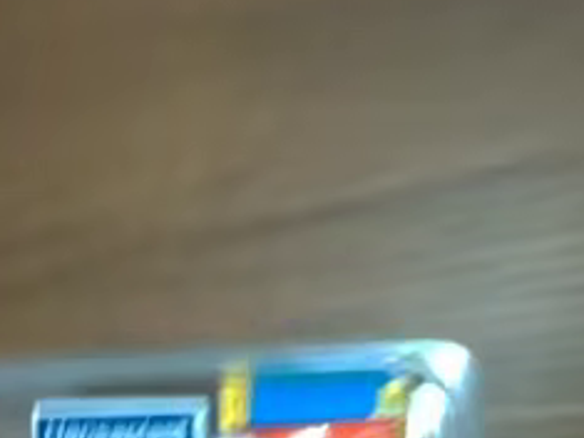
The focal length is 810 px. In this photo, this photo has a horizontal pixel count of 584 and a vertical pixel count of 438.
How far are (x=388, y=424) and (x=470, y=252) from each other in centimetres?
10.6

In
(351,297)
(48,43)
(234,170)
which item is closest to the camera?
(351,297)

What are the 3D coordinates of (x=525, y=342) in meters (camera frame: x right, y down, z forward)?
(0.106, 0.056, 0.360)

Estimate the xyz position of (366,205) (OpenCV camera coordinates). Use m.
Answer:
(0.036, -0.006, 0.391)

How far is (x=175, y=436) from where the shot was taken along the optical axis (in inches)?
12.98

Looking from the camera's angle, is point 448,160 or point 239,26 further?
point 239,26

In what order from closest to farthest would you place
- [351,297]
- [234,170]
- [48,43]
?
1. [351,297]
2. [234,170]
3. [48,43]

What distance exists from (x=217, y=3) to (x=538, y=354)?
0.24 metres

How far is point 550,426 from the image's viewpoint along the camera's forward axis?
1.142ft

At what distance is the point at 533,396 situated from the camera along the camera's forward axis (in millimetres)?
353

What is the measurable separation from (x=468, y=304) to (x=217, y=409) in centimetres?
12.5

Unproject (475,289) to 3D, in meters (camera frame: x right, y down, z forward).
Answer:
(0.085, 0.033, 0.370)

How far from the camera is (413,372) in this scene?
0.37 m

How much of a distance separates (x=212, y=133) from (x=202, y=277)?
2.93 inches

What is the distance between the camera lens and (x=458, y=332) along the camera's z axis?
36.7 centimetres

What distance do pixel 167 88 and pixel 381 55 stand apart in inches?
4.40

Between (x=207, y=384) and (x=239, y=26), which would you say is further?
(x=239, y=26)

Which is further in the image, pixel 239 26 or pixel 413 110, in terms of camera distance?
pixel 239 26

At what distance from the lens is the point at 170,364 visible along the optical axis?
0.39 meters

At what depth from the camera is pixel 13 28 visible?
0.46m

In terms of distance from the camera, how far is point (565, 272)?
14.32 inches

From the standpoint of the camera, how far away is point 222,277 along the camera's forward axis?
39.7cm

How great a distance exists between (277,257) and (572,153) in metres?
0.15
